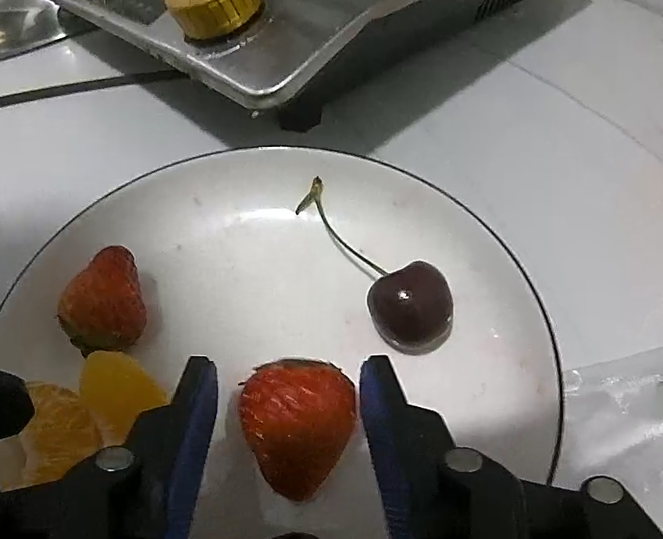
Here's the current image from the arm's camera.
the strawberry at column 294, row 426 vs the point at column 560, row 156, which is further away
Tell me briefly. The farther one is the point at column 560, row 156.
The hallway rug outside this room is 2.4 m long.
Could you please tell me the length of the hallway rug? The hallway rug is 2.4 m long.
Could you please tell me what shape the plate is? The plate is round.
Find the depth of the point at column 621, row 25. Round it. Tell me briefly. It's 35 cm away.
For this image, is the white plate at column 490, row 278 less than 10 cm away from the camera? No
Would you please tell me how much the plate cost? Sorry, I can't tell from the photo.
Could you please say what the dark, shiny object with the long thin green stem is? A cherry
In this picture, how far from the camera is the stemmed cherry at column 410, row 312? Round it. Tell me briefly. Its depth is about 15 cm.
